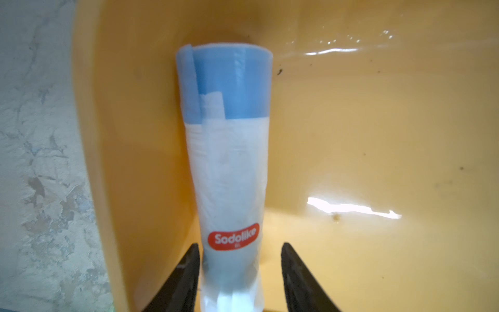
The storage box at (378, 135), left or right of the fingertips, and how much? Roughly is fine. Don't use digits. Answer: three inches right
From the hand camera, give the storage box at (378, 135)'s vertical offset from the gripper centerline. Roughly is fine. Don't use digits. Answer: two inches up
